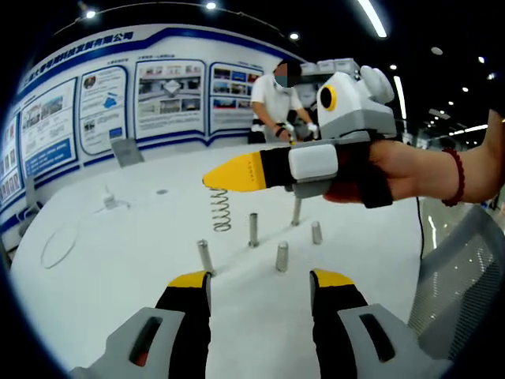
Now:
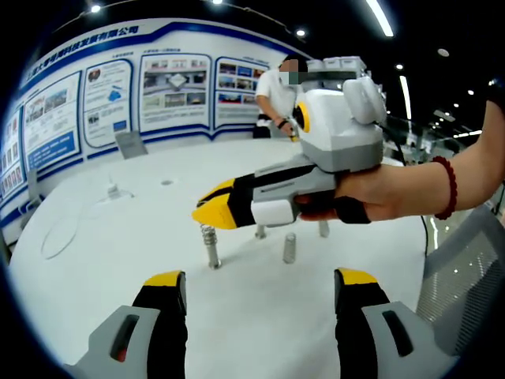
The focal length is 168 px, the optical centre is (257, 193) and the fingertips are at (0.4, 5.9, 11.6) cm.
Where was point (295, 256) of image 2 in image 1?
[288, 264]
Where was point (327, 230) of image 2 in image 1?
[320, 238]
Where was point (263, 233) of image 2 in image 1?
[256, 241]
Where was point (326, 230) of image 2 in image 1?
[319, 238]
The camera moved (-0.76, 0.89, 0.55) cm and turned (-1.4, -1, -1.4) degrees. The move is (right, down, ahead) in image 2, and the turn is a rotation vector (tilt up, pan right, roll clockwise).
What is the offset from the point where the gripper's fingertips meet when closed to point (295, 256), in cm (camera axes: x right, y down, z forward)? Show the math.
In image 1: (288, 264)
Lens distortion: small
Without the rotation = (288, 264) rotated by (1.4, 1, 1.4) degrees = (289, 260)
Disparity in x = 289 - 295 = -6 px, too small to triangulate
Depth: about 21.8 cm
Right of the camera: about 5.3 cm
Down from the camera: about 8.8 cm
From the fingertips = (right, down, depth) - fingertips = (5.3, 8.8, 21.8) - (0.4, 5.9, 11.6) = (4.9, 2.9, 10.2) cm
Is that point where the fingertips would close? no
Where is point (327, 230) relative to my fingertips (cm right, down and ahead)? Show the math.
In image 1: (320, 238)
Lens distortion: small
Without the rotation = (320, 238) rotated by (1.4, 1, 1.4) degrees = (322, 235)
Disparity in x = 322 - 327 = -5 px, too small to triangulate
Depth: about 26.2 cm
Right of the camera: about 12.0 cm
Down from the camera: about 6.2 cm
From the fingertips = (right, down, depth) - fingertips = (12.0, 6.2, 26.2) - (0.4, 5.9, 11.6) = (11.6, 0.3, 14.6) cm
Is that point where the fingertips would close? no
